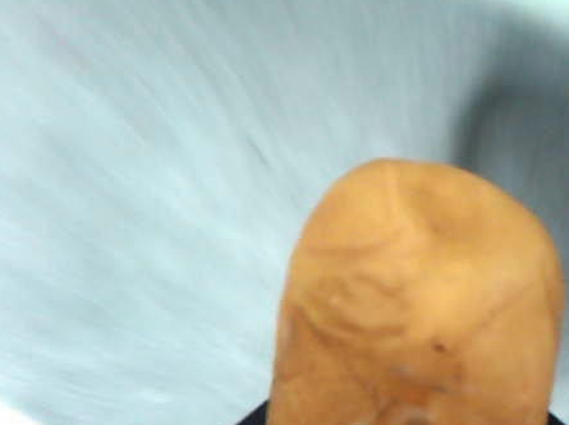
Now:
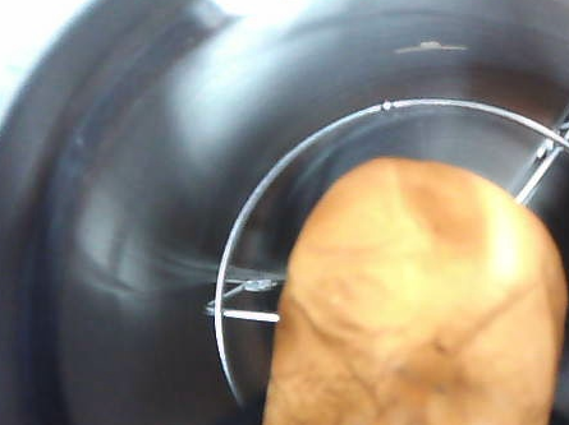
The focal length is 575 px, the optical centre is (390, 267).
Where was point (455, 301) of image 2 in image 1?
moved
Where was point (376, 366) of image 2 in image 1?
moved
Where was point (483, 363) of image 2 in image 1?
moved
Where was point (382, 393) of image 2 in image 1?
moved
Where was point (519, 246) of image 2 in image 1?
moved
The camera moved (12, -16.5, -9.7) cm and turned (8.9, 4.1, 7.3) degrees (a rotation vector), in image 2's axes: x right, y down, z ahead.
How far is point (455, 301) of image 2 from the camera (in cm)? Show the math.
Same point in image 1: it moved, so can't triangulate
Estimated depth ≈ 9.3 cm
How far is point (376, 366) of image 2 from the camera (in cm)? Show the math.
Same point in image 1: it moved, so can't triangulate
Estimated depth ≈ 9.1 cm
